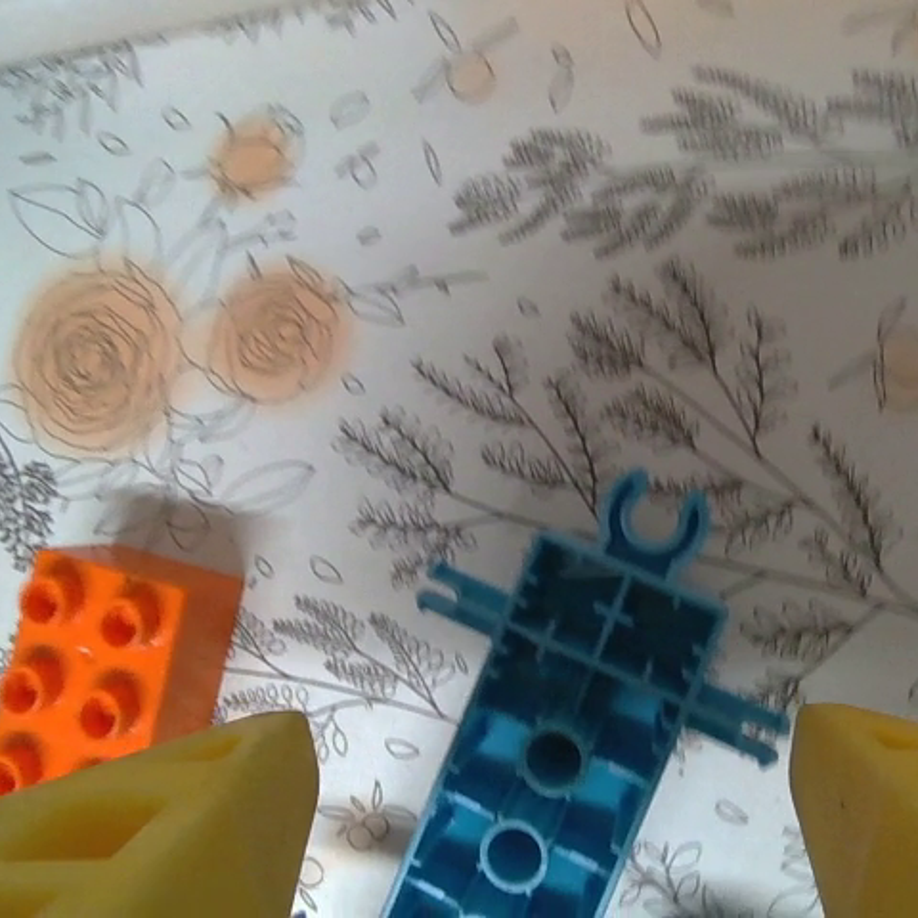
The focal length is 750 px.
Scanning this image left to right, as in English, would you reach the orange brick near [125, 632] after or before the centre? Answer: before
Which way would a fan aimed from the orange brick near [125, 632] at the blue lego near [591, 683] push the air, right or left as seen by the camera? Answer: right
